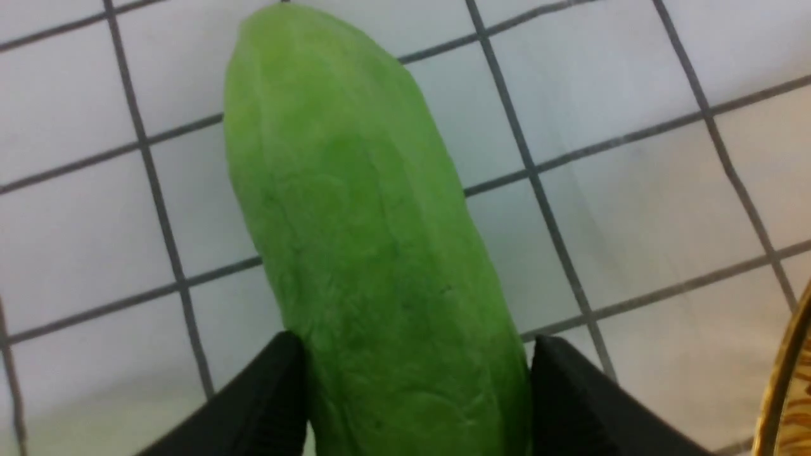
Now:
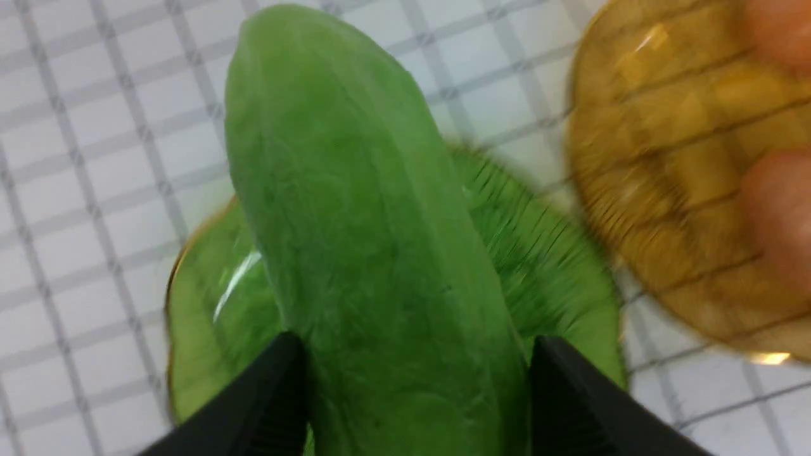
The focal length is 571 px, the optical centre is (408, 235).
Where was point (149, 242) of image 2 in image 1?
out of view
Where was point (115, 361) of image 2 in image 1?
out of view
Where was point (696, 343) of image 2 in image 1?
out of view
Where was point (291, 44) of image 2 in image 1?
moved
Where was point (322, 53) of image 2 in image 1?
moved
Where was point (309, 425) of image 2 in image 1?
on the gripper
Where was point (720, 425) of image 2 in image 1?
out of view
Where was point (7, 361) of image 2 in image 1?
out of view
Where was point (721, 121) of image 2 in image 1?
out of view
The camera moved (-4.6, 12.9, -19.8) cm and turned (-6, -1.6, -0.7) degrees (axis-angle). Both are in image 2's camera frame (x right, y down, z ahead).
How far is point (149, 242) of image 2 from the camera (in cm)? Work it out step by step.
In image 1: out of view, so can't triangulate
Depth ≈ 34.7 cm
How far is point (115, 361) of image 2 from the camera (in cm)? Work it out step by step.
In image 1: out of view, so can't triangulate
Depth ≈ 34.4 cm
